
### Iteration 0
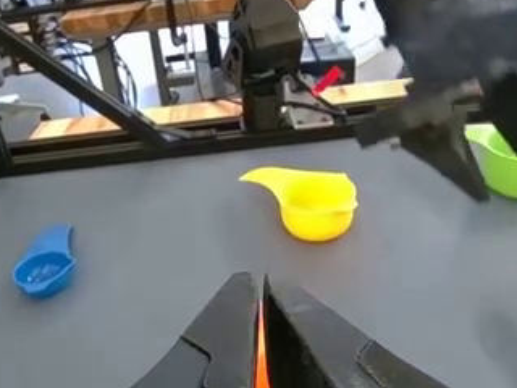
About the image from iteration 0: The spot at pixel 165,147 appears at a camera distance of 0.685 metres.

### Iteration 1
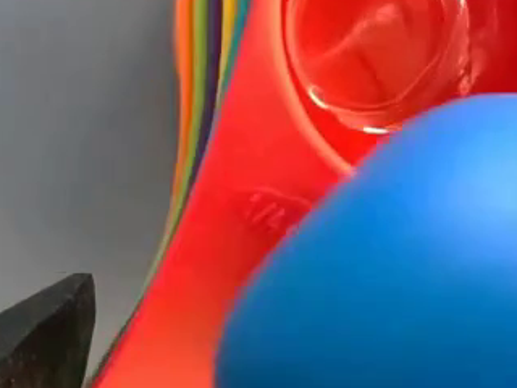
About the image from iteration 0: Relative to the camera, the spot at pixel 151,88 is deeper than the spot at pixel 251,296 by 2.377 metres.
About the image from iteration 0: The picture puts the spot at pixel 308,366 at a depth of 0.071 metres.
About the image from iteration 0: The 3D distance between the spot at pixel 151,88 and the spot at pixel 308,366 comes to 2.508 metres.
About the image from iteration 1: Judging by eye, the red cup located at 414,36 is 0.127 metres from the camera.
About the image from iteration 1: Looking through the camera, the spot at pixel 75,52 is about 0.119 metres away.
